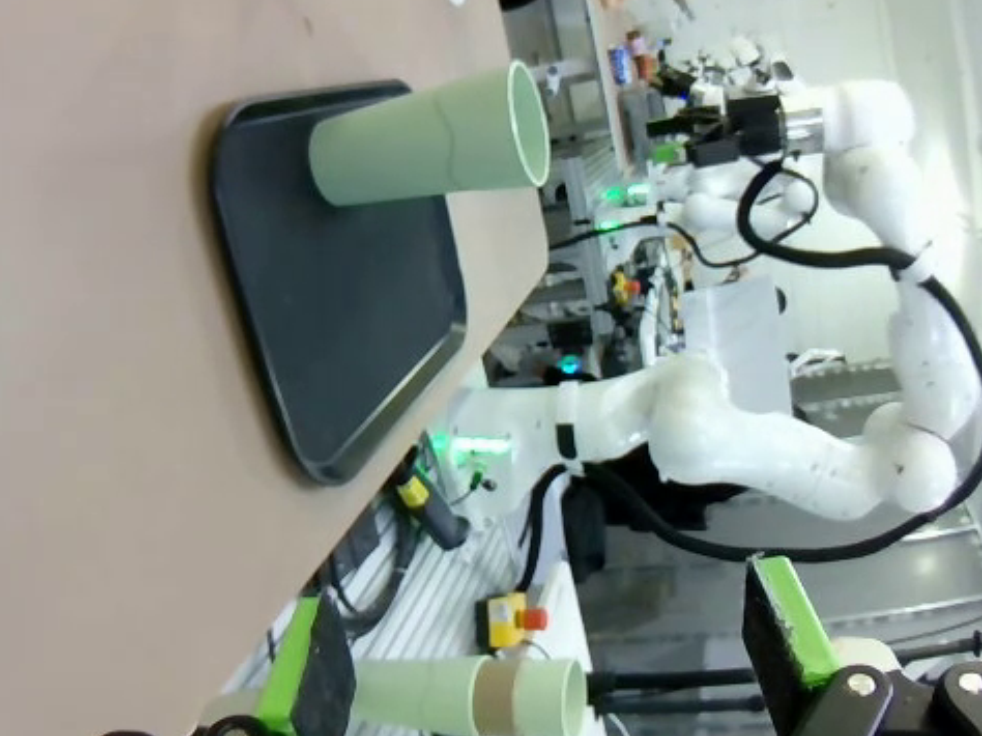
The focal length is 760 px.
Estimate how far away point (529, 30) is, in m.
3.981
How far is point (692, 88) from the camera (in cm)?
234.4
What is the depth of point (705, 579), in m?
4.010
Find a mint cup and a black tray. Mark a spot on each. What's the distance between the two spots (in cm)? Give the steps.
Mint cup: at (473, 133), depth ≈ 47.5 cm
Black tray: at (349, 293), depth ≈ 56.3 cm
Gap across the image ≈ 14.0 cm
Depth gap = 56.3 − 47.5 = 8.8 cm
Total distance = √(gap across the image² + depth gap²) = √(14.0² + 8.8²) = 16.5 cm
